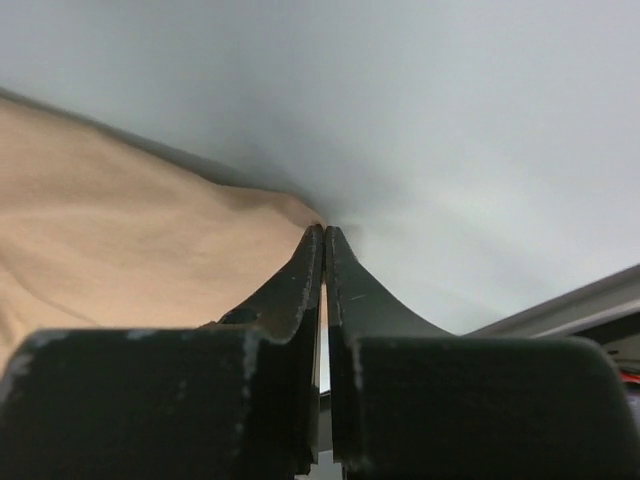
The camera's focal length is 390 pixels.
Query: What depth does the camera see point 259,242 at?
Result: roughly 180 mm
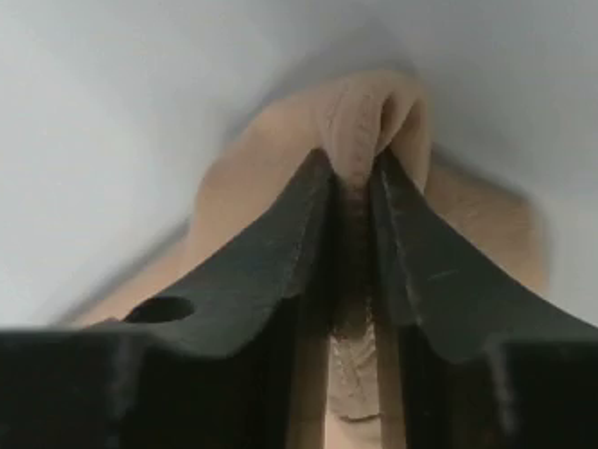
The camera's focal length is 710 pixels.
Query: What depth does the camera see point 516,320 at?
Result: roughly 73 mm
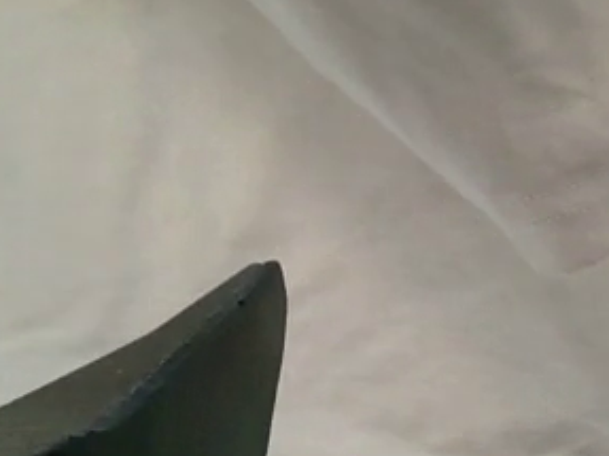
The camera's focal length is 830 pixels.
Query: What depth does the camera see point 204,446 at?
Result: roughly 105 mm
